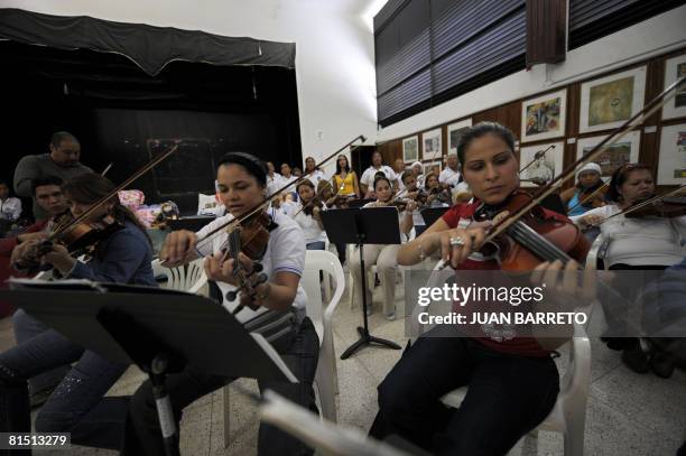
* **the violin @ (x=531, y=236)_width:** 0.19 meters
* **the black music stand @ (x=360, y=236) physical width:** 0.41 meters
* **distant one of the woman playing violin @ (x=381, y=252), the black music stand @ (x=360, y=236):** The woman playing violin
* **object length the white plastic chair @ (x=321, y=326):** 1.00 meters
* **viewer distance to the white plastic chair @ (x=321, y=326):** 1.51 meters
